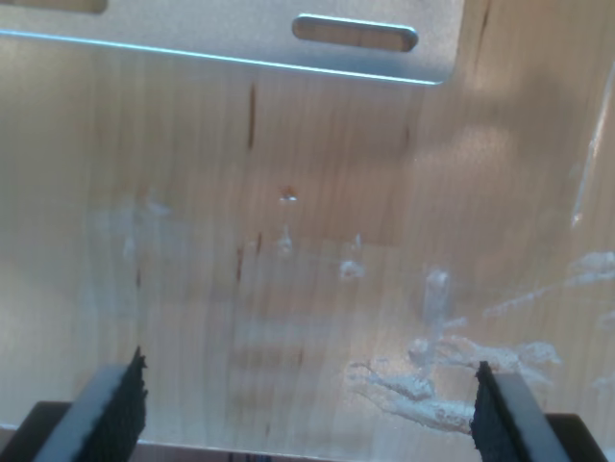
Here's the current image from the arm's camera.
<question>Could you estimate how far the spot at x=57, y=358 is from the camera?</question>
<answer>approx. 17.3 centimeters</answer>
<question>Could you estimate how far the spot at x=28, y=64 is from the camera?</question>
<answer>approx. 15.4 centimeters</answer>
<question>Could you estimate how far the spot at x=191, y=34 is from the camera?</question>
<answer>approx. 14.9 centimeters</answer>
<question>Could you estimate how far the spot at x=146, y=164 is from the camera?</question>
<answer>approx. 16.1 centimeters</answer>
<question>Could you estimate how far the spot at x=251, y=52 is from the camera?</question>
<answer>approx. 15.0 centimeters</answer>
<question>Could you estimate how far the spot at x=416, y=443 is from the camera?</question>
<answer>approx. 18.2 centimeters</answer>
